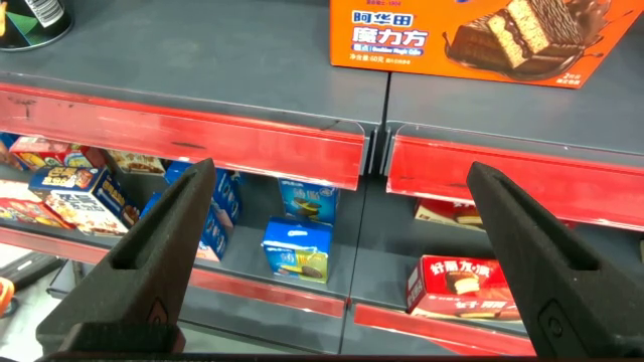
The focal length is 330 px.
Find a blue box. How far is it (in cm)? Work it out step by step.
Pixel: (297, 246)
Edges: (262, 245), (328, 254)
Size in pixels = sqrt((328 - 262)^2 + (254 - 245)^2) = 67 px
Physical size ≈ 9.8 cm
Distance from the camera = focal length * physical size / size in pixels = 330 * 9.8 / 67 = 48.3 cm
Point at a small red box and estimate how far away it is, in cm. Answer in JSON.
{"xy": [458, 287], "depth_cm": 45.1}
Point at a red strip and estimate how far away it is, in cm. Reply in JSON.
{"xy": [201, 131], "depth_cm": 23.9}
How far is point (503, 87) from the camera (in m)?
0.230
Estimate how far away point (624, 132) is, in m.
0.203
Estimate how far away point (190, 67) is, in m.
0.255
